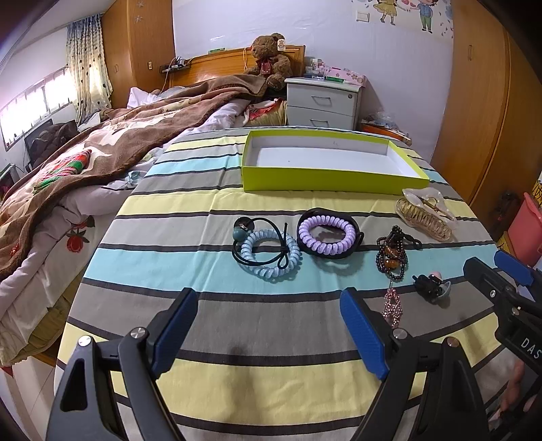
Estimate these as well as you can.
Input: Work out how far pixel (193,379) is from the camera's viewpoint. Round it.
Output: 0.11m from the camera.
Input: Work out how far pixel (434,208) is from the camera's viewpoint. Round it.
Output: 0.19m from the camera.
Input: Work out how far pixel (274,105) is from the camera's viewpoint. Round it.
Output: 1.01m from the camera.
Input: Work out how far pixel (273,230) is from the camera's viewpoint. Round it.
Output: 0.20m from the camera.
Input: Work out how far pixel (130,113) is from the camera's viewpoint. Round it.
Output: 1.09m from the camera.
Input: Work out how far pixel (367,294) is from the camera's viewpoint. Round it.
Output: 0.16m from the camera.
